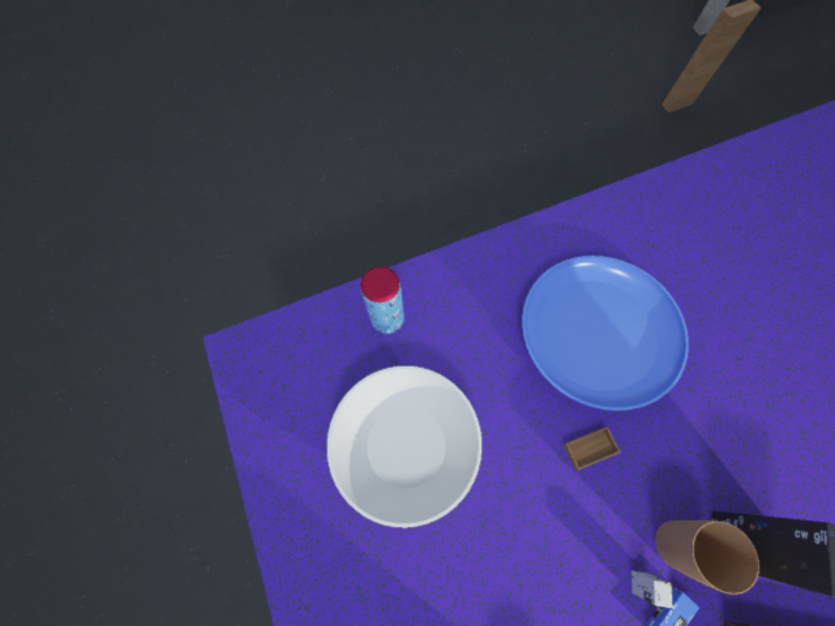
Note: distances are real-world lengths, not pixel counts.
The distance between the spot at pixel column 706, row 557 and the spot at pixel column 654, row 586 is 106 mm.
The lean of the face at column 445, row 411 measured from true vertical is 33°.
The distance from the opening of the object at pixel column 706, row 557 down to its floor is 94 mm.
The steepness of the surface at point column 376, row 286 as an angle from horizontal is 0°.
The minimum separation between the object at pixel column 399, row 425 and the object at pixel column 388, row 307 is 73 mm.
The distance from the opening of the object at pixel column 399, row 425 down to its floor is 69 mm.
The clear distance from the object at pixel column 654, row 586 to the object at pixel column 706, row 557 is 23 mm.
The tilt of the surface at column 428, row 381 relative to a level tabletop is 64°.
